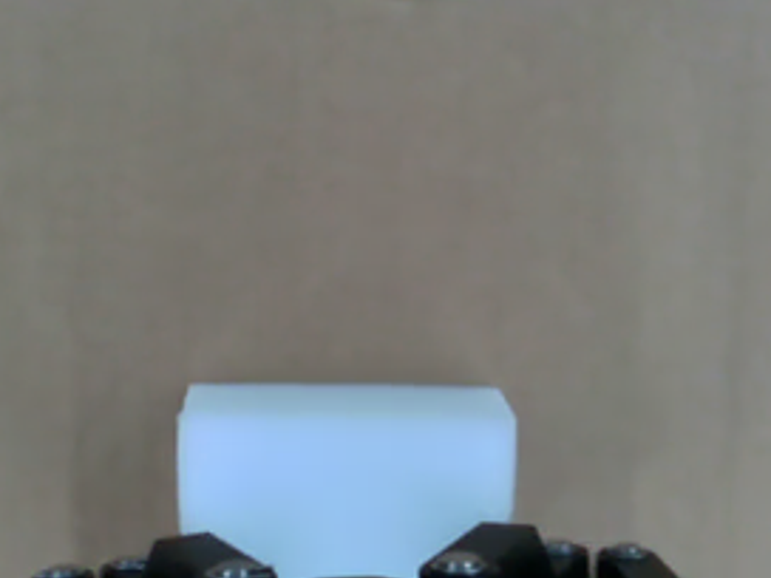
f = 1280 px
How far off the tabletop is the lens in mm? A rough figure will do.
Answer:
288
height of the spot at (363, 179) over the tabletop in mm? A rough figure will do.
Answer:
0
